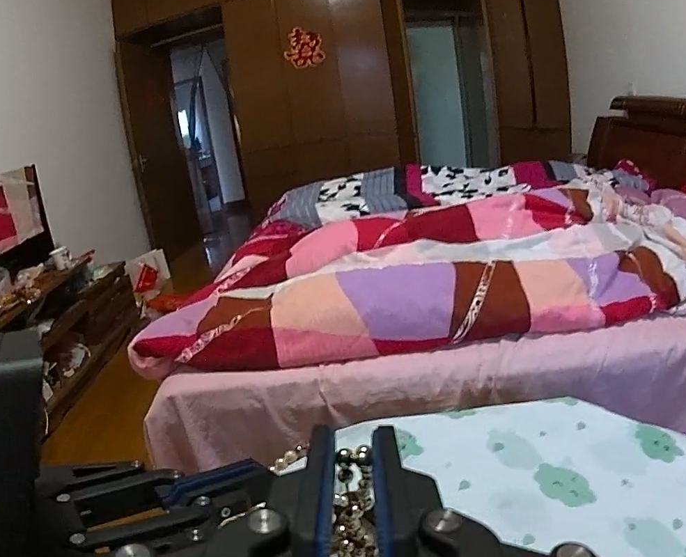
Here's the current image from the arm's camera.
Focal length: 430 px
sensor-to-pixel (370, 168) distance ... 11 feet
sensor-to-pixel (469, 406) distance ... 3 feet
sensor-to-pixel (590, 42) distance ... 8 feet
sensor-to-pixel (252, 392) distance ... 3 feet
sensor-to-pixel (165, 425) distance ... 3 feet
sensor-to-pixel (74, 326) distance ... 6 feet
